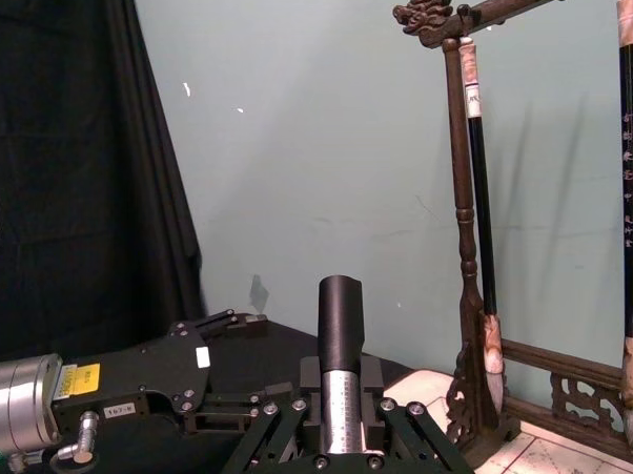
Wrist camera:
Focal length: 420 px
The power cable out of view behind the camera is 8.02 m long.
- Give me the direct distance from the spot at pixel [340, 359] to the point at [277, 76]. A rough figure will do.
- Measured point to point, the spot at pixel [340, 359] and the point at [277, 76] are 538 mm apart.
- depth from camera for the spot at pixel [340, 359]
A rough figure will do.
- As far as I can tell, the spot at pixel [340, 359] is 157 mm from the camera.
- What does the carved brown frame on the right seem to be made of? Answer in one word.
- Wood
- If I'm looking through this camera, how far away is the point at [166, 185]? A rough figure will do.
- Along the camera's viewing axis, the point at [166, 185] is 893 mm out.
- farther from camera: the point at [143, 245] or the point at [430, 53]?
- Comparing how far the point at [143, 245] and the point at [430, 53] are from the camera, the farther is the point at [143, 245].
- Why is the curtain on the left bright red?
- The curtain on the left is actually black, not red.
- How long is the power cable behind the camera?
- 8.02 m long
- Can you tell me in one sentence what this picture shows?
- A black gripper holds an upright black and silver cylinder, with another robot arm and a dark curtain on the left and large brushes hanging from a carved stand on the right, in front of a pale wall.
